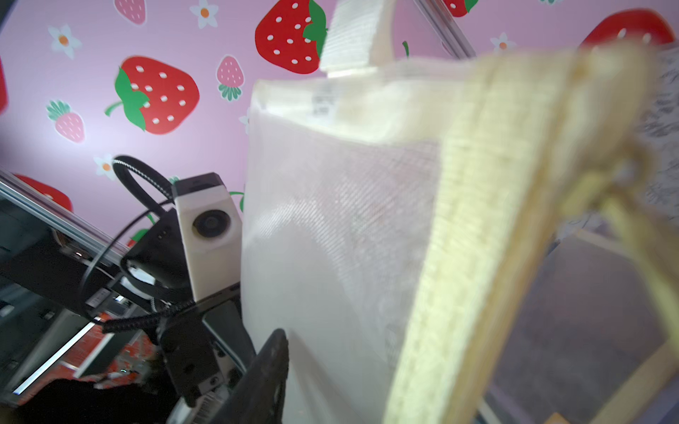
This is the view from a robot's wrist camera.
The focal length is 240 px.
I'd like the distance from the camera to the surface at x=524, y=46. Measure in cm.
55

Tell me how far it is between the surface at x=299, y=392 and the surface at x=524, y=46. Measure in cm.
76

how about the surface at x=63, y=106, is it farther than 120 cm from the camera
Return a boolean.
False

Looking at this photo, what's the depth of the surface at x=70, y=137 (cm)?
61

Does the surface at x=299, y=392 or the surface at x=63, y=51 sit farther from the camera?
surface at x=63, y=51

